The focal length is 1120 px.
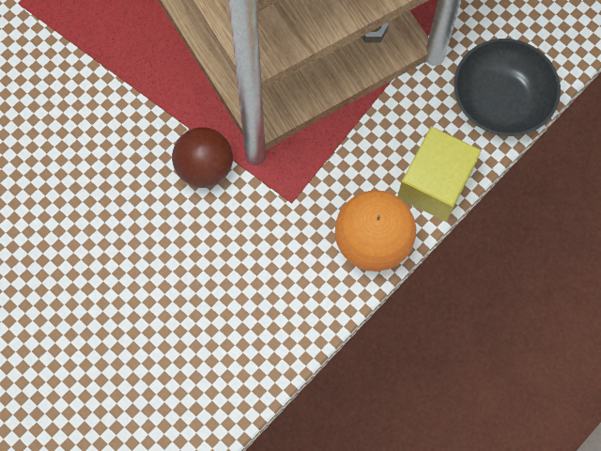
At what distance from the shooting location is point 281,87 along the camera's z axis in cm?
108.2

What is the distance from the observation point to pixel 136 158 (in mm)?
1080

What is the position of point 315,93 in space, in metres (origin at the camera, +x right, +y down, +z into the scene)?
(0.015, -0.127, 1.081)

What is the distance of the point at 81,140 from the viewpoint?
108.5 cm

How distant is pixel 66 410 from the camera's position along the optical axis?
1.006m

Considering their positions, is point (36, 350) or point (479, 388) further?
point (479, 388)

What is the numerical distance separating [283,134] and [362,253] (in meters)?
0.151

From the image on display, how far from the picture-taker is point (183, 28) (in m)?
1.101

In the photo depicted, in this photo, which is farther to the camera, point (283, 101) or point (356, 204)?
point (283, 101)

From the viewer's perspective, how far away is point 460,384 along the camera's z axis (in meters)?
1.770

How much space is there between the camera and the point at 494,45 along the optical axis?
3.586 feet

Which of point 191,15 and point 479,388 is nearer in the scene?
point 191,15

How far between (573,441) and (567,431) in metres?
0.016

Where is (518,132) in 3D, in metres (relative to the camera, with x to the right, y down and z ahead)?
(0.206, -0.087, 1.061)

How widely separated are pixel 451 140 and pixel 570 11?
213mm

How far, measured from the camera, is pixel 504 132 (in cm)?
107.2

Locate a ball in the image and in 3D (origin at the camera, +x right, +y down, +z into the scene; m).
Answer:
[202,157], at (-0.089, -0.062, 1.019)

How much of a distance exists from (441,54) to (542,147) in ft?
2.800
